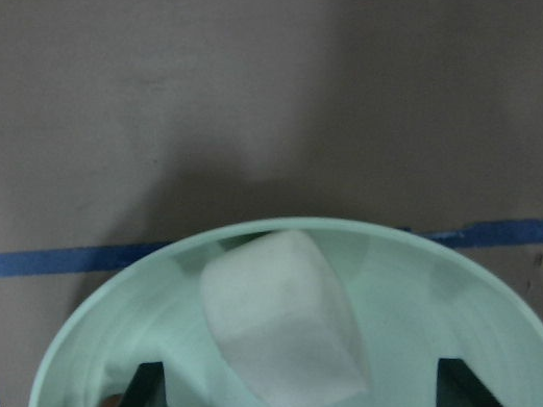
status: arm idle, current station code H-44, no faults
### how far between the point at [285, 332] and the surface at [438, 301]
approximately 0.065 m

### The surface at [80, 237] — depth?
approximately 0.175 m

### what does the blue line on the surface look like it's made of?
it looks like a strip of tape.

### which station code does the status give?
the station code is H-44.

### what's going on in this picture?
a pale, blocky object sits in a light green round dish on a grey surface with a strip of blue tape, and dark gripper tips poke in at the bottom.

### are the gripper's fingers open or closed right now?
open, spread apart

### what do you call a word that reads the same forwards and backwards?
it's called a palindrome.

